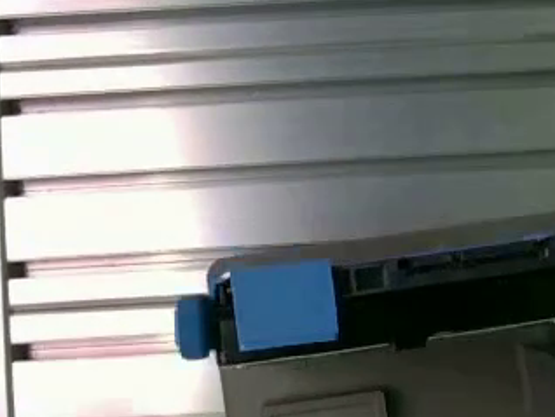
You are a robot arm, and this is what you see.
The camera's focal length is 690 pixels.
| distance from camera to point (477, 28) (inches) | 13.3 |
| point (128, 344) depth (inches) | 13.4 |
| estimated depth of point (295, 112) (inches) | 13.5 |
